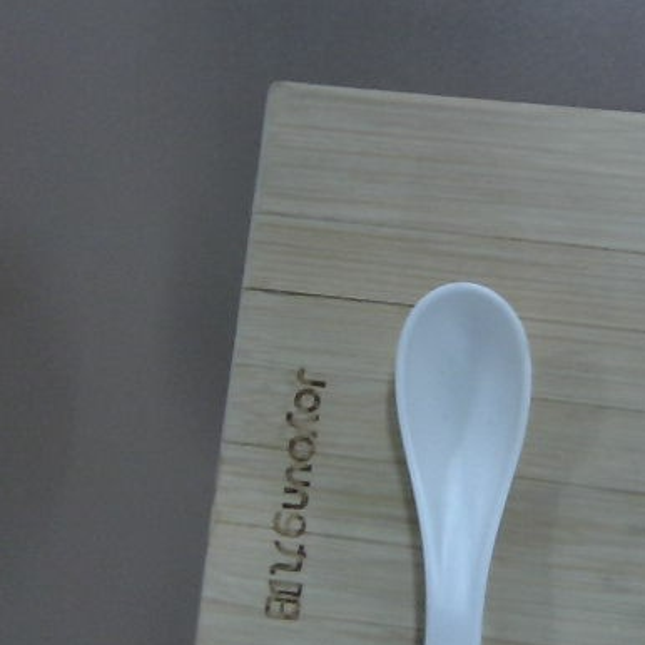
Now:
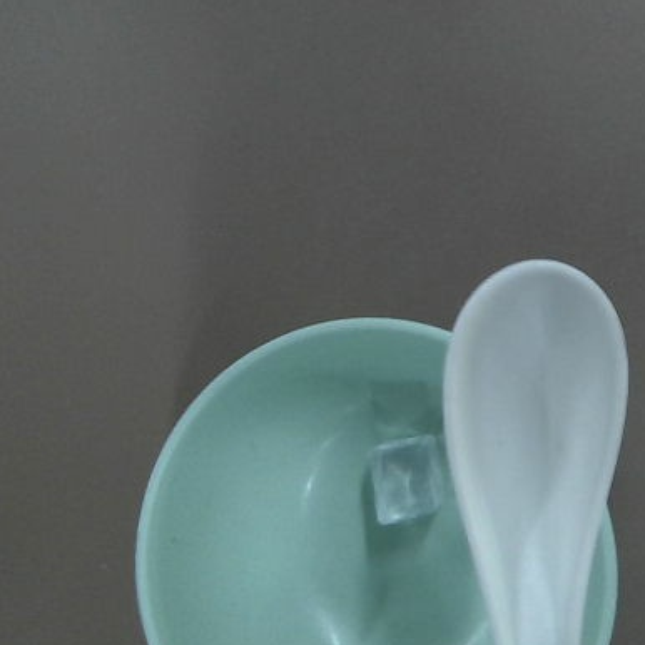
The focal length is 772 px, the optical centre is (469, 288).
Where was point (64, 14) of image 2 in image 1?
out of view
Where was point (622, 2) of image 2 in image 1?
out of view
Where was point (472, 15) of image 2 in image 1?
out of view
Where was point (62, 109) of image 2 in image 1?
out of view
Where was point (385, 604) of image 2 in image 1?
out of view
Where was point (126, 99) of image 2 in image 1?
out of view
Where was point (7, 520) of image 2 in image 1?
out of view
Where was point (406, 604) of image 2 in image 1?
out of view
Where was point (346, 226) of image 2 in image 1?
out of view
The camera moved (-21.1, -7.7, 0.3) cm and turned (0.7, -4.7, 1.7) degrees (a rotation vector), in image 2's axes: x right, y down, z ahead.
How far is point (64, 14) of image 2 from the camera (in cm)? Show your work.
Same point in image 1: out of view, so can't triangulate
Depth ≈ 30.4 cm
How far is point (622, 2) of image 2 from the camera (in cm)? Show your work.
Same point in image 1: out of view, so can't triangulate
Depth ≈ 27.5 cm
